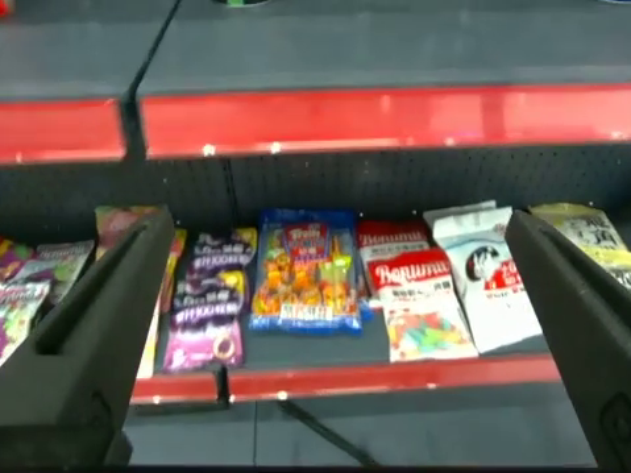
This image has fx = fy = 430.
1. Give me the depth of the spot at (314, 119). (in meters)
Its depth is about 0.301 m.
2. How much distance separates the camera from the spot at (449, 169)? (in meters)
Approximately 0.717 m.
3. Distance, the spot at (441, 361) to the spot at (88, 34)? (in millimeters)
It comes to 552 mm.
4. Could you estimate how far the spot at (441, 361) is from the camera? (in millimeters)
The depth is 589 mm.
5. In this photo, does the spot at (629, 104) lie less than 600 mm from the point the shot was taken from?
yep
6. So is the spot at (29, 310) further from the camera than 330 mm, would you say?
yep
